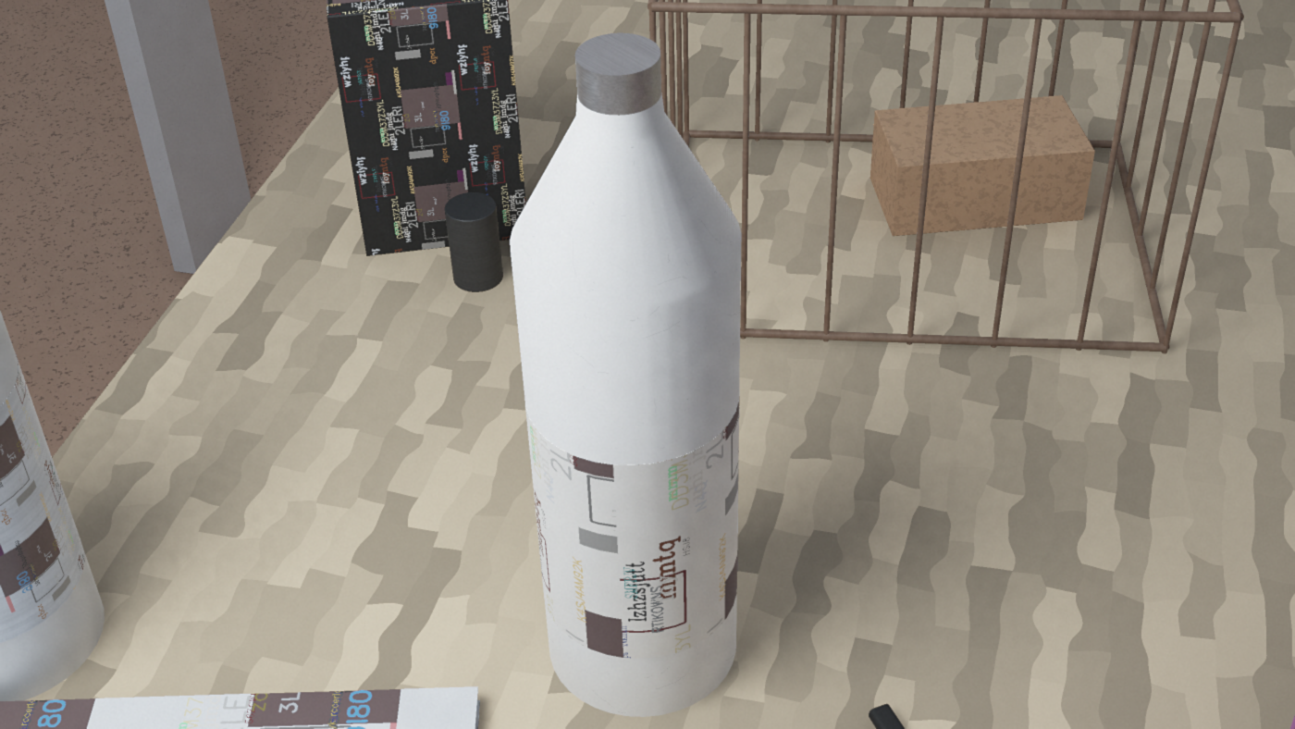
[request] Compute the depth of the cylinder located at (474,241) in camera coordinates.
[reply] 0.970 metres
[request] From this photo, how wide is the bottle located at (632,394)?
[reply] 0.085 metres
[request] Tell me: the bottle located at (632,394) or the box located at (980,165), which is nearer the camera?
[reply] the bottle
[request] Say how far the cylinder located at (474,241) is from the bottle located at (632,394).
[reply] 0.367 metres
